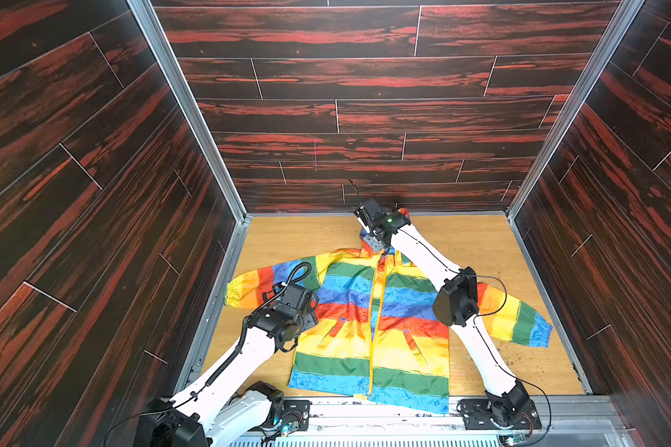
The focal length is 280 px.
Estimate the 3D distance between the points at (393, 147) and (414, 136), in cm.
7.9
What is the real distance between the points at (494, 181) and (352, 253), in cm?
62.2
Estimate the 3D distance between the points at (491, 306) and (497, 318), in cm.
4.9
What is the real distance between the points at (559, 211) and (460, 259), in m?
0.358
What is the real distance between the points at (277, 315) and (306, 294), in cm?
8.9
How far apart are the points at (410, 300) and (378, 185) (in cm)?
46.5
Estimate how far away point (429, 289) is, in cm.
99.0
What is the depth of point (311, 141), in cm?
96.6
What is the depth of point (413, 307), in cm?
95.1
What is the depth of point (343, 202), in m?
1.200
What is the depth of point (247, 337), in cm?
54.2
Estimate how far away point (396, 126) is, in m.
0.926
